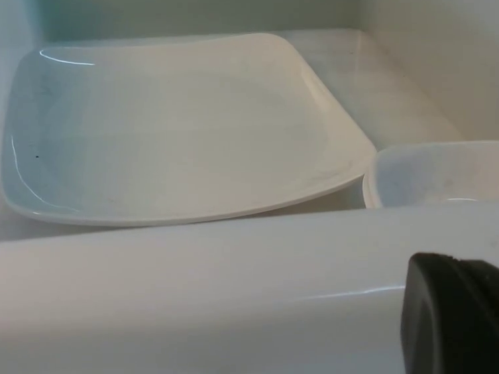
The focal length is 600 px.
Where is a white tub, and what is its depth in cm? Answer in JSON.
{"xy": [472, 36], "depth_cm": 44.0}
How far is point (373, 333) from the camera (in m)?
0.129
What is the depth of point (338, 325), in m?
0.129
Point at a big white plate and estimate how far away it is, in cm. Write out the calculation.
Location: (181, 132)
Edge pixels: (4, 142), (351, 119)
Span in pixels = √((351 - 4)² + (142 - 119)²) = 348 px
Real span ≈ 24.6 cm
Depth = focal length · real span / span in pixels = 600 · 24.6 / 348 = 42.4 cm
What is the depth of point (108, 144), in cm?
42.2
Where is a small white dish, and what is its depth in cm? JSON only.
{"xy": [423, 174], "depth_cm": 35.7}
